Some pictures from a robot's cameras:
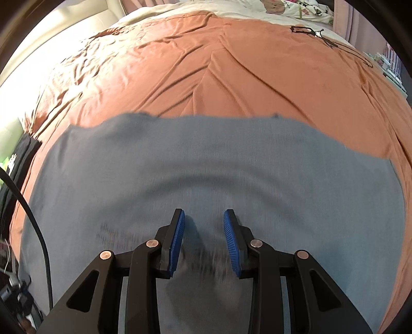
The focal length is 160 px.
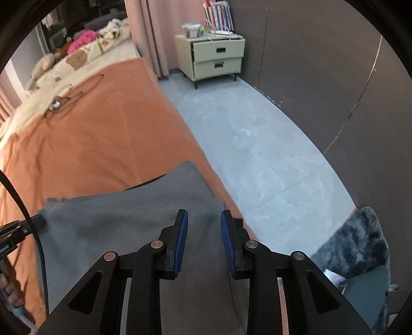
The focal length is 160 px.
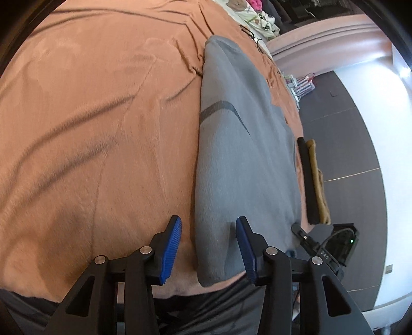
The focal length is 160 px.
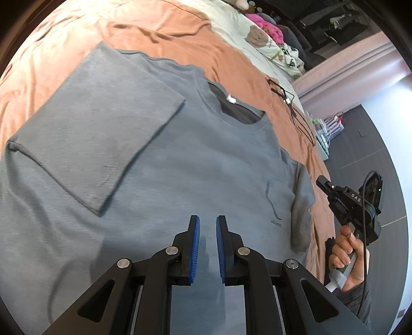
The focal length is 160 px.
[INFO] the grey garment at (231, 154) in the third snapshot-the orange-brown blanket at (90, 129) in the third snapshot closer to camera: The orange-brown blanket
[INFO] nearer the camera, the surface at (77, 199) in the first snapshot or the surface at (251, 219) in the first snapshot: The surface at (251, 219) in the first snapshot
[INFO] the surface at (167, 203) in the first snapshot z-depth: 118 mm
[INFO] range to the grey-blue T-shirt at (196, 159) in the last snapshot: 203 mm
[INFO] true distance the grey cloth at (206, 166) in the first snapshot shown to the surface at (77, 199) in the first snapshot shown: 139 mm
